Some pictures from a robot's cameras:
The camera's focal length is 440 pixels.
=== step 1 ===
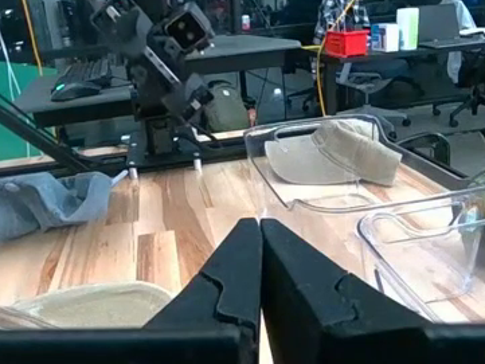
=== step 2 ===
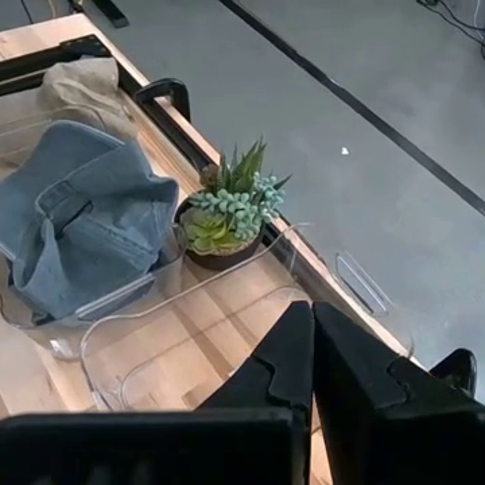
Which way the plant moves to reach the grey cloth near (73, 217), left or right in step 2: left.
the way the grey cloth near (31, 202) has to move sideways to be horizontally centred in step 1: right.
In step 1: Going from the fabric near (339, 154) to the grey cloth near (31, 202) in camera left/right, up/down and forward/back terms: 40 cm left, 6 cm down and 10 cm back.
